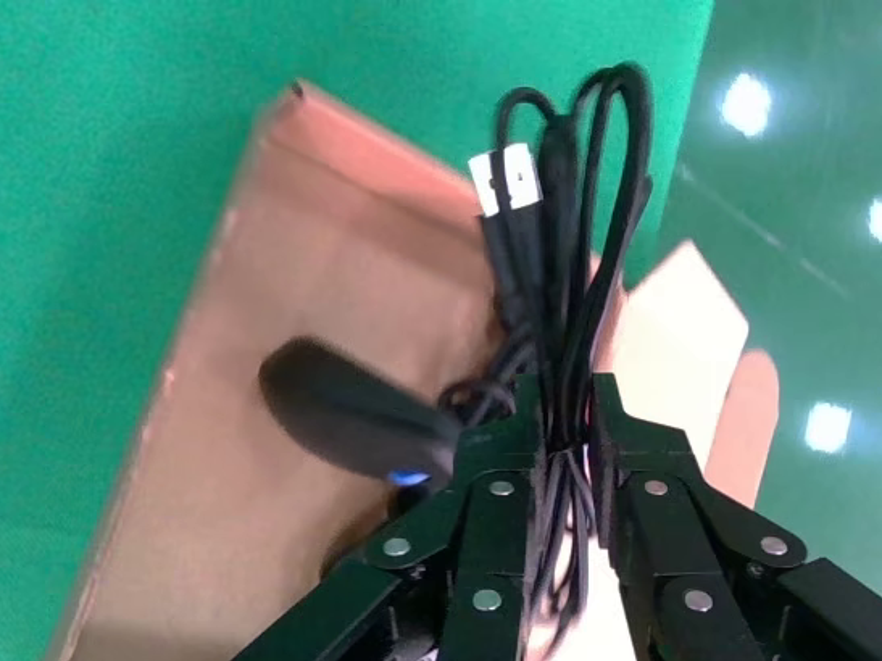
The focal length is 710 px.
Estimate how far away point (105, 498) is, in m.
0.273
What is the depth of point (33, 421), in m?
0.257
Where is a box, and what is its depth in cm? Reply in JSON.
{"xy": [228, 550], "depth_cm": 30.0}
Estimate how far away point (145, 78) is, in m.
0.273
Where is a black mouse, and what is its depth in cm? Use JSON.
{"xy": [352, 411], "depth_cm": 28.4}
